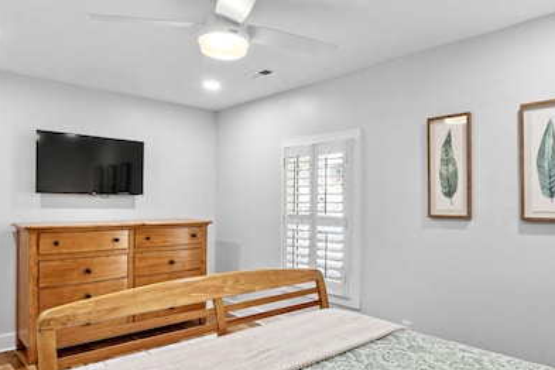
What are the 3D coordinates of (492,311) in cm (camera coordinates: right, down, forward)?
(148, 87, 290)

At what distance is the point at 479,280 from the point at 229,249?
10.1 feet

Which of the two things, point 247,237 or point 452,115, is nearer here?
point 452,115

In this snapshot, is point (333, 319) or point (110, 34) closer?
point (333, 319)

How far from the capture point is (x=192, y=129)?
17.8ft

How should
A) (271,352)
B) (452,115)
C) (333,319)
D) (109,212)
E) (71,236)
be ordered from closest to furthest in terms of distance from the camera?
(271,352), (333,319), (452,115), (71,236), (109,212)

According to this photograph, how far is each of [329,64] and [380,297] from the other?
2.04m

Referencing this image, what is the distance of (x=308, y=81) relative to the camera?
169 inches

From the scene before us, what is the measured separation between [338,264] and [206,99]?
2.43 m

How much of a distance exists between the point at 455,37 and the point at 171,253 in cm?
329

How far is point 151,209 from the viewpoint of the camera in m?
5.08

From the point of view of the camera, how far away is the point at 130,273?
427cm

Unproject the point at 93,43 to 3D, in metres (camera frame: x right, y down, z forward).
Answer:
(-1.36, -1.05, 3.38)

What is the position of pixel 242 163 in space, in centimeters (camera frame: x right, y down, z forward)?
(-41, -25, 519)

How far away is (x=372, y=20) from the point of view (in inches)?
113

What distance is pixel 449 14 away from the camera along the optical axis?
276cm

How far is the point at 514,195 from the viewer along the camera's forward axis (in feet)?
9.32

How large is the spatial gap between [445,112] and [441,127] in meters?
0.12

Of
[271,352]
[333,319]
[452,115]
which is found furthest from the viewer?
[452,115]

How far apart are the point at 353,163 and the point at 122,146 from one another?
2490 mm

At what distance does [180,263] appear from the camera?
15.2 ft

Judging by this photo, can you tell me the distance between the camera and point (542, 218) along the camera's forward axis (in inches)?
105
